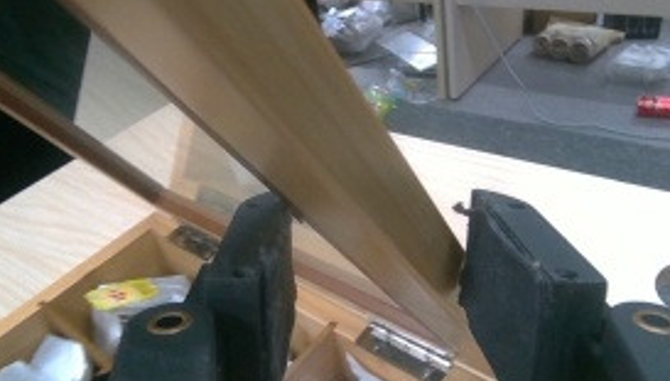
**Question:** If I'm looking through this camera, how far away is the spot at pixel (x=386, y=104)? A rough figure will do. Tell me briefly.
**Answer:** Depth: 1.8 meters.

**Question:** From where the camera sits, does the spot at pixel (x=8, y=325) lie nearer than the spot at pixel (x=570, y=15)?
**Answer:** yes

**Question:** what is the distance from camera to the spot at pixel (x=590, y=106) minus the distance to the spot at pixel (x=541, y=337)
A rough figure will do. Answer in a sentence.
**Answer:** It's 1.5 meters farther away.

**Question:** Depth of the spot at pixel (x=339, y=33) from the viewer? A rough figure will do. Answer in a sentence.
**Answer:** Its depth is about 2.3 meters.

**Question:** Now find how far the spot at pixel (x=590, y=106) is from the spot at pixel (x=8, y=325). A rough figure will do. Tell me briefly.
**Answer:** Best guess: 1.7 meters.

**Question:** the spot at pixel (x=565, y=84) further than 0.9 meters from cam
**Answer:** yes

